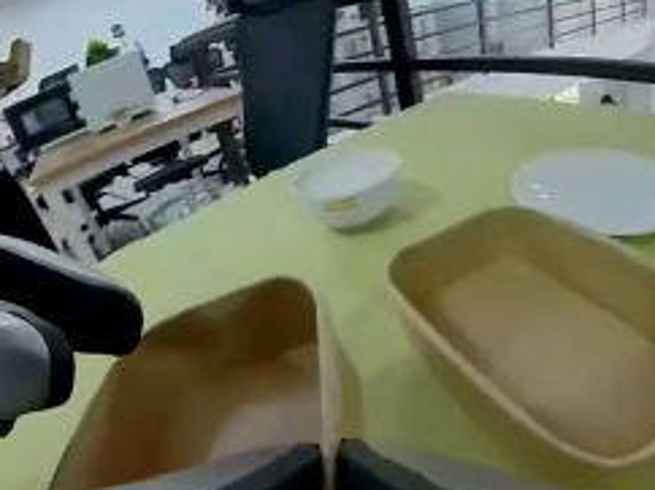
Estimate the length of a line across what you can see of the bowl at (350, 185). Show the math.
Real span ≈ 9.0 cm
Opposite edges: (299, 189), (399, 189)
Span in pixels = 399 − 299 = 100 px
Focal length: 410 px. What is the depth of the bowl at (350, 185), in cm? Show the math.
Depth = focal length × real span / span in pixels = 410 × 9.0 / 100 = 36.9 cm
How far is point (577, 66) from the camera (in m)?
0.624
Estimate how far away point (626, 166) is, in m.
0.319
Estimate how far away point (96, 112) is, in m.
1.354
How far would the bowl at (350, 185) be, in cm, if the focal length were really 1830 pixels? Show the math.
Depth = focal length × real span / span in pixels = 1830 × 9.0 / 100 = 164.7 cm
